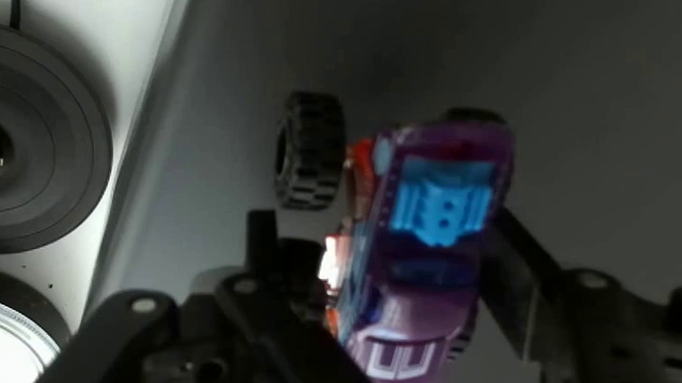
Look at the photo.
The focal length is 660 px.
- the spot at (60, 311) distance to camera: 432 millimeters
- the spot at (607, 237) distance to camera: 226 millimeters
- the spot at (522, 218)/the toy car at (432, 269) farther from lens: The spot at (522, 218)
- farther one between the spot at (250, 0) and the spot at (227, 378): The spot at (250, 0)
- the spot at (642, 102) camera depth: 204 millimeters
